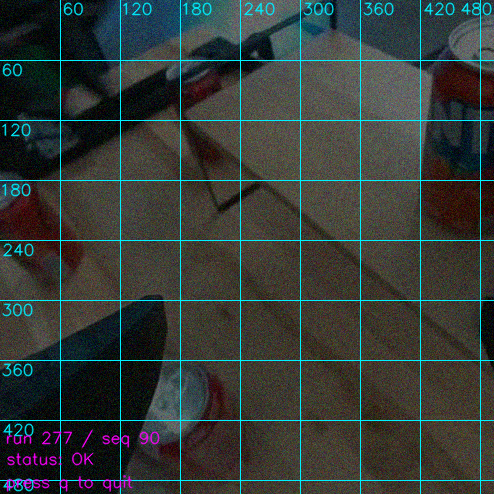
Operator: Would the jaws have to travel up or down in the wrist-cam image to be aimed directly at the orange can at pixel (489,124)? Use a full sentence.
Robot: Judging by the wrist camera, the tool tip reaches alignment with the orange can at pixel (489,124) by moving up.
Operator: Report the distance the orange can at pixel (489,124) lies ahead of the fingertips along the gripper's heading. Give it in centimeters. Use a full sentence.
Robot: Moving straight along its axis, the tool tip reaches the level of the orange can at pixel (489,124) after 14 centimeters.
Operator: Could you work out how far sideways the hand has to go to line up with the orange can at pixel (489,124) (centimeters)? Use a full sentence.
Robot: Seen from the wrist camera, the orange can at pixel (489,124) is offset from the fingertips by 9 centimeters to the right.
